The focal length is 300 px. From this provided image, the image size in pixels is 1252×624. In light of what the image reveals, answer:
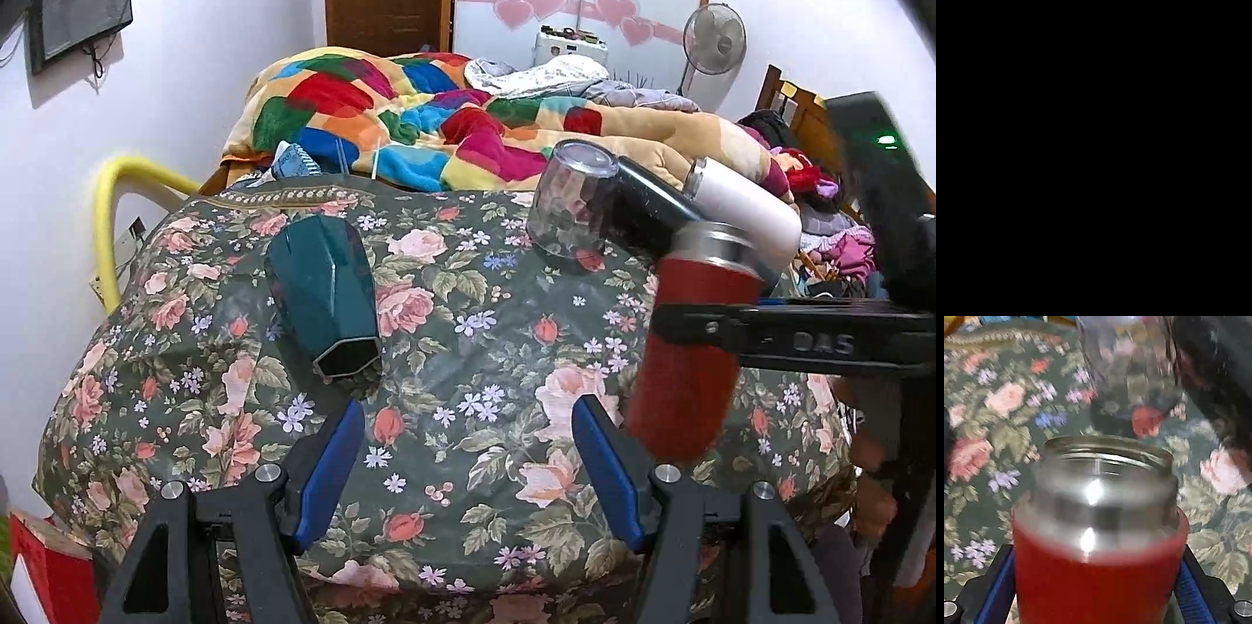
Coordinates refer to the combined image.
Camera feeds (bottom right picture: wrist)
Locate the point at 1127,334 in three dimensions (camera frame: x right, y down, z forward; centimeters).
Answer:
(1.8, -8.0, 16.2)

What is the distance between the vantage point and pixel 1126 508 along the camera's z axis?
0.084 metres

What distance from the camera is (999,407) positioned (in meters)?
0.278

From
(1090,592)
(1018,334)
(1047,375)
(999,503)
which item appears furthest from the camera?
(1018,334)

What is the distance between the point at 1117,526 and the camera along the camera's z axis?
0.084 m

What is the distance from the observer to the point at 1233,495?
0.173 meters

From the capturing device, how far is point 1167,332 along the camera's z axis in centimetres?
18.1

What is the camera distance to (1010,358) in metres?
0.314

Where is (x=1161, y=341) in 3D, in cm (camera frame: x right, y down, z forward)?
(4.2, -8.4, 17.9)

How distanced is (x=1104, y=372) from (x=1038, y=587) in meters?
0.148

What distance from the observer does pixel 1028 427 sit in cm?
24.9

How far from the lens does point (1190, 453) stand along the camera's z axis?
0.195 m

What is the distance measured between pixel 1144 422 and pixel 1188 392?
0.043m

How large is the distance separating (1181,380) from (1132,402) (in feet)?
0.152

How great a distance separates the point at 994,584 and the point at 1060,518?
32 mm

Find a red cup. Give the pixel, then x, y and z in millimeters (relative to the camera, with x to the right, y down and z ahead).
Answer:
(1095, 607), at (-1, 41, 82)

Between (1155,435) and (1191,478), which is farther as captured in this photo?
(1155,435)
